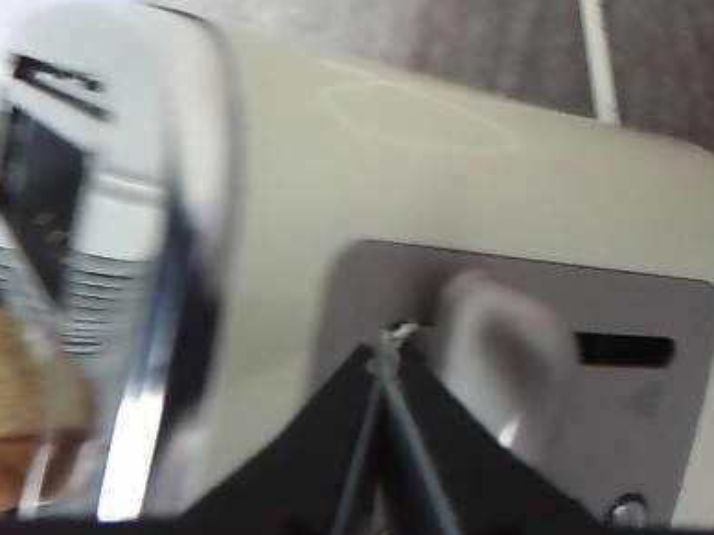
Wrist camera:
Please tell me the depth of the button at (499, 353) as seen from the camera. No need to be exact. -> around 14cm
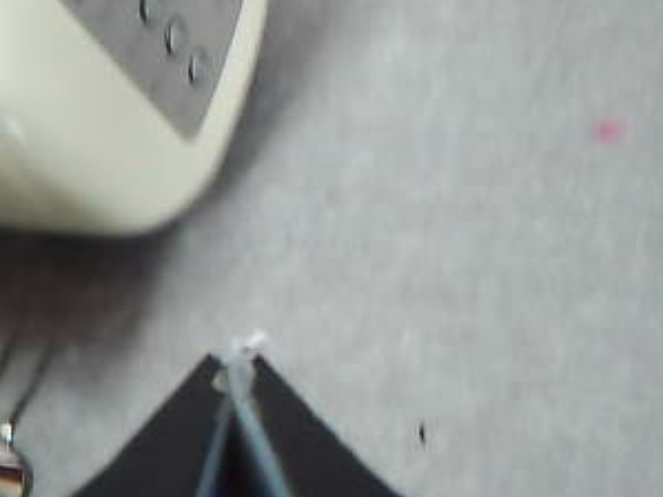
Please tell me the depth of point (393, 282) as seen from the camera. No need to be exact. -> around 39cm
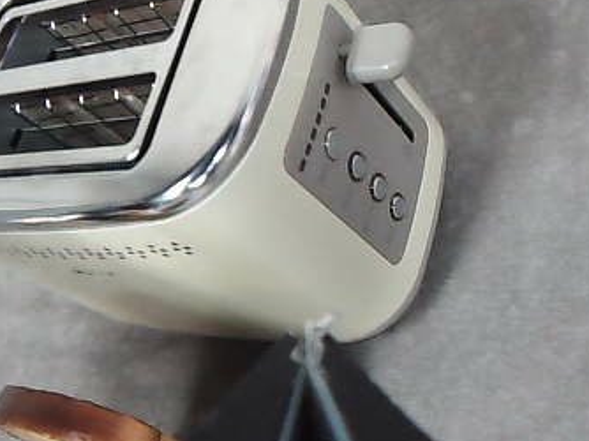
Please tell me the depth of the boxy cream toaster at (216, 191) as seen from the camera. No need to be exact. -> around 30cm
